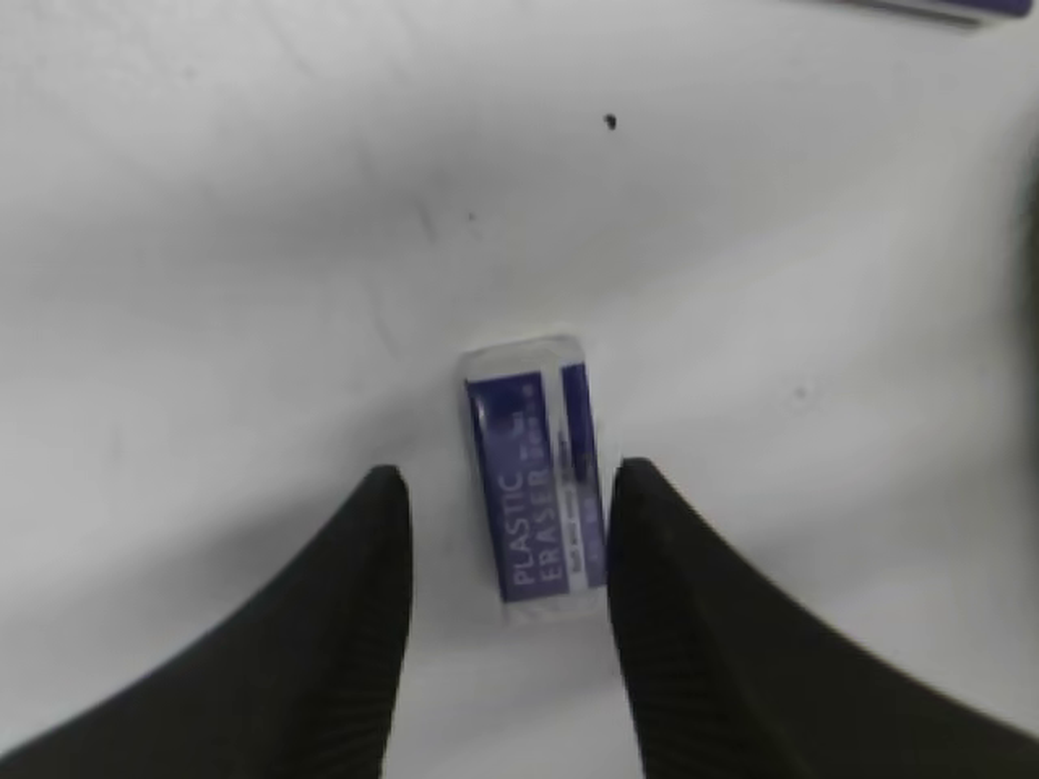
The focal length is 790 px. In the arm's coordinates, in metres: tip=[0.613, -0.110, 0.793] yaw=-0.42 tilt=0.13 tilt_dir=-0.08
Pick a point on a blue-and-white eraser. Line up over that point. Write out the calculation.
Blue-and-white eraser: pixel (533, 479)
Where the gripper would land: (506, 493)
Error right in the image ≈ 0.005 m
Error up in the image ≈ 0.002 m
Image right, in the arm's axes = (cos(yaw), sin(yaw)) = (cos(-0.42), sin(-0.42)) = (0.913, -0.408)
Image up, in the arm's axes = (-sin(yaw), cos(yaw)) = (0.408, 0.913)
Move = error right · image right + error up · image up = 0.005 · (0.913, -0.408) + 0.002 · (0.408, 0.913) = (0.005, 0.000) m
New position = tip + move = (0.613, -0.110) + (0.005, 0.000) = (0.618, -0.110) m
Length of the move = √(0.005² + 0.000²) = 0.005 m
Already lined up (within 0.02 m)? 0.005 < 0.02, so yes
